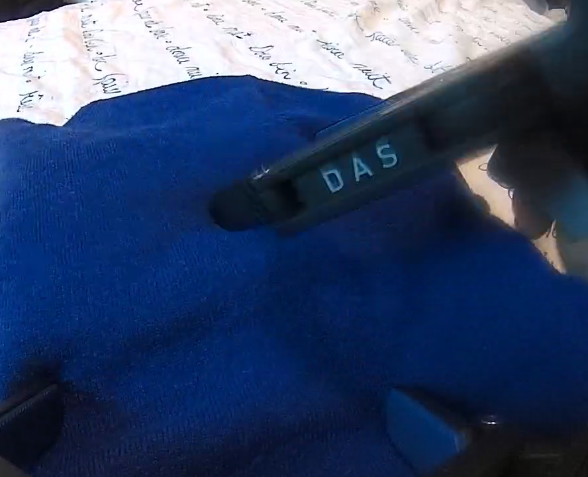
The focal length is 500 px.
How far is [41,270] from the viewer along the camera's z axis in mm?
151

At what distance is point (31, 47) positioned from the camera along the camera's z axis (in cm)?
43.0

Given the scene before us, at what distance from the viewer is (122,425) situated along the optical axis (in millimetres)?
121

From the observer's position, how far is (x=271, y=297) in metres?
0.158

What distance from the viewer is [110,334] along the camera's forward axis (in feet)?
0.451

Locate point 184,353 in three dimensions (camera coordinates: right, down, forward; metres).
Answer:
(-0.032, 0.034, 0.139)

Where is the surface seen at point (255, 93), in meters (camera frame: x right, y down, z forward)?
(-0.020, -0.080, 0.265)

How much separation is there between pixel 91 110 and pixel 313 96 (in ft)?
0.422

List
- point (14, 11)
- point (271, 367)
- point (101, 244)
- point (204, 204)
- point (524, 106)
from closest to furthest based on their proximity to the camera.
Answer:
1. point (524, 106)
2. point (271, 367)
3. point (101, 244)
4. point (204, 204)
5. point (14, 11)

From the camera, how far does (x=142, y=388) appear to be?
130mm

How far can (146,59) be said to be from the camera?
39.3 cm

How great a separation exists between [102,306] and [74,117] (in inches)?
6.45

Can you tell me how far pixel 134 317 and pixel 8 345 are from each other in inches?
1.61

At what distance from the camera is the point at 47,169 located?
7.48 inches

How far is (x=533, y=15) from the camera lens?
0.700m

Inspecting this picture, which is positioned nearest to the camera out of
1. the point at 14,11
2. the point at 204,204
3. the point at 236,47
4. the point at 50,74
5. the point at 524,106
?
the point at 524,106

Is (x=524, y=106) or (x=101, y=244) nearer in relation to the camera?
(x=524, y=106)

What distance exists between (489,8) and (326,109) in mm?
577

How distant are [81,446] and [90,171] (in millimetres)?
117

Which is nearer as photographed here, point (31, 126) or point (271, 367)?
point (271, 367)

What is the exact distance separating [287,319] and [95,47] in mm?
385

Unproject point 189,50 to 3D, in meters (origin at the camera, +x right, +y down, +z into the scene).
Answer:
(-0.088, -0.167, 0.409)

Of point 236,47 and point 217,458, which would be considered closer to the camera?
point 217,458
